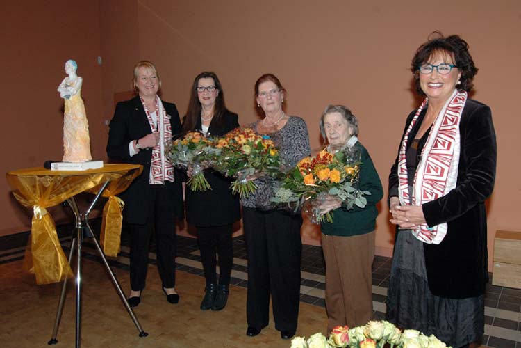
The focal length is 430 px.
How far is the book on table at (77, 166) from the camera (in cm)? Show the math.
Edges: (50, 167), (104, 165)
Actual size ≈ 31.5 cm
Apparent size = √((104 − 50)² + (167 − 165)²) = 54 px
Distance from the camera = focal length × actual size / apparent size = 430 × 31.5 / 54 = 250.8 cm
